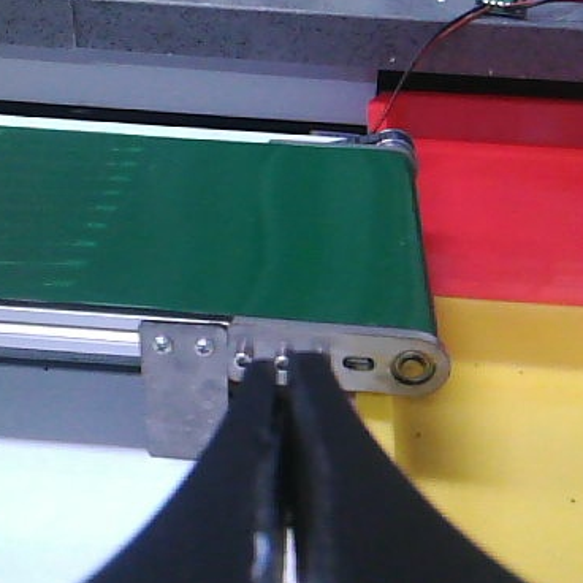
my fingertips and the green conveyor belt at x=300, y=232: how far apart?
=> Approx. 9.0 in
